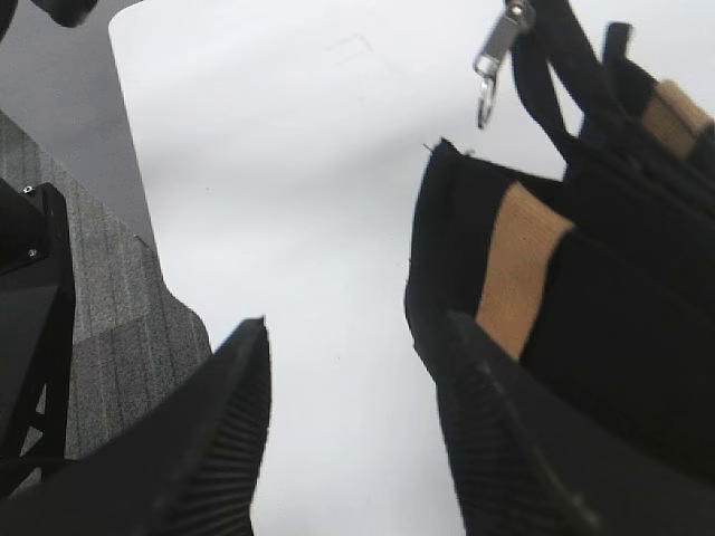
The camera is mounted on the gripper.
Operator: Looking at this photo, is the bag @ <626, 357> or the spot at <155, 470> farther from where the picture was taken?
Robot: the bag @ <626, 357>
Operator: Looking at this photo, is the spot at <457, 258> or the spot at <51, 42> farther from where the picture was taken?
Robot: the spot at <51, 42>
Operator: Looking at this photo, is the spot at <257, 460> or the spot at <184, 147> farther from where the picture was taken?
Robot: the spot at <184, 147>
